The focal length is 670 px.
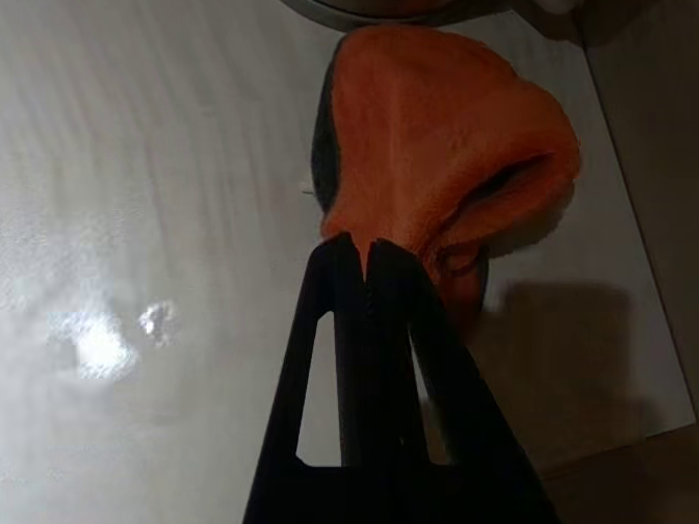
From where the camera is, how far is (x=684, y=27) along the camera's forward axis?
10.08 inches

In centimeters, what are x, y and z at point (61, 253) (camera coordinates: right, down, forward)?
(-13.3, -0.4, 30.3)

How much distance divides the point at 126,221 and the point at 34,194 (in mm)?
44

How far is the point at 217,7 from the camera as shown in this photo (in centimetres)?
32.3

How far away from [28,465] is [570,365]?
0.834 feet

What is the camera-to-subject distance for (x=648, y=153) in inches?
11.91

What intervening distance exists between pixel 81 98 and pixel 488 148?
0.198 meters

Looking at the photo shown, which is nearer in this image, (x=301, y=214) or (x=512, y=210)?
(x=512, y=210)

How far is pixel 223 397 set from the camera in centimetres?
30.3

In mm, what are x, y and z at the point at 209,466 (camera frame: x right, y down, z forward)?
(-64, 93, 299)

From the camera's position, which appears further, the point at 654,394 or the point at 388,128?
the point at 654,394

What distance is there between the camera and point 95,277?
11.94 inches

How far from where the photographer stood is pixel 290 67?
32.3 cm

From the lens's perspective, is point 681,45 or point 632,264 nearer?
point 681,45

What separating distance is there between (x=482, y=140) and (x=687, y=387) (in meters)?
0.186

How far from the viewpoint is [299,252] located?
0.314 meters

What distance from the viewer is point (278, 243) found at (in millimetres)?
313

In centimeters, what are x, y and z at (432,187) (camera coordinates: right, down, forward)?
(2.7, -2.5, 22.7)

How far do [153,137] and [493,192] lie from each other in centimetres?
16.6

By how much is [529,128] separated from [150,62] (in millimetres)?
189

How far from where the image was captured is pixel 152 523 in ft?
0.963
